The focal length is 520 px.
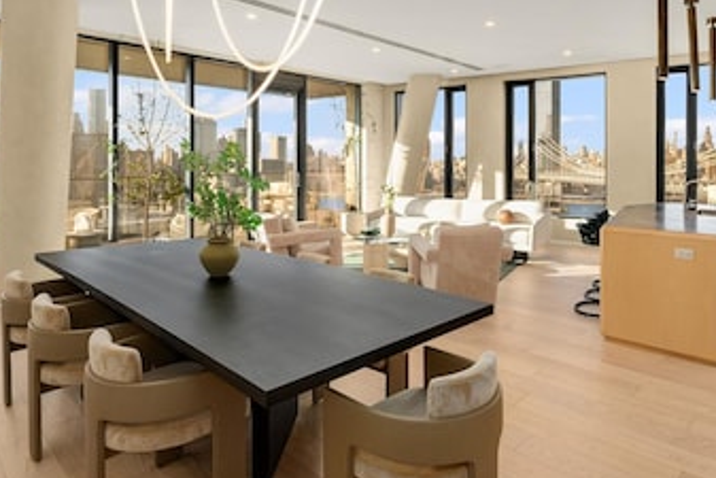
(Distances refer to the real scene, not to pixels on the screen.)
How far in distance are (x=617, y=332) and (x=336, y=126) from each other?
6.92 m

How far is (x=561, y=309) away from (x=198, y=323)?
12.6 feet

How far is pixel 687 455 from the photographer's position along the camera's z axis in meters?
2.51

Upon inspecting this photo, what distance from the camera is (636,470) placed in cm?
241

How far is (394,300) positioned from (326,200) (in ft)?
24.6

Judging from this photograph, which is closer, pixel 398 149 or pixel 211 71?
pixel 211 71

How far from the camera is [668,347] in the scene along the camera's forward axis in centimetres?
373

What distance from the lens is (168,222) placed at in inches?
285

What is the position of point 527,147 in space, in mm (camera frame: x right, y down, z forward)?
(3075, -1687, 9025)

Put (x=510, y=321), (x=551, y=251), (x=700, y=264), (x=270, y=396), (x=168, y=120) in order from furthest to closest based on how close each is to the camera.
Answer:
(x=551, y=251) > (x=168, y=120) > (x=510, y=321) > (x=700, y=264) > (x=270, y=396)

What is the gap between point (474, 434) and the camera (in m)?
1.65

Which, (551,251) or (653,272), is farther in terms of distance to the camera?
(551,251)

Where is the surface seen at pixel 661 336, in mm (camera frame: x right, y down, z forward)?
(2208, 679, 3759)

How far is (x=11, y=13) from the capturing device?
4.60 metres

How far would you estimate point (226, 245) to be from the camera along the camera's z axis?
288 cm

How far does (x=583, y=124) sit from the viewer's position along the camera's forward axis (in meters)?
8.32

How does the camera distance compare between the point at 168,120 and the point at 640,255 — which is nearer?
the point at 640,255

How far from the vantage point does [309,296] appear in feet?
8.23

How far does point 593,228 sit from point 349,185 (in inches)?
201

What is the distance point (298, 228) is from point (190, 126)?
7.29 ft

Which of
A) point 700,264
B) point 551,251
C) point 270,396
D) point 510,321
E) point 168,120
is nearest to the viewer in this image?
point 270,396

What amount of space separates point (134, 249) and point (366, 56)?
4874 mm

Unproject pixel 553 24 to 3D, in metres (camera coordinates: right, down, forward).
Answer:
(2.28, -2.51, 5.64)
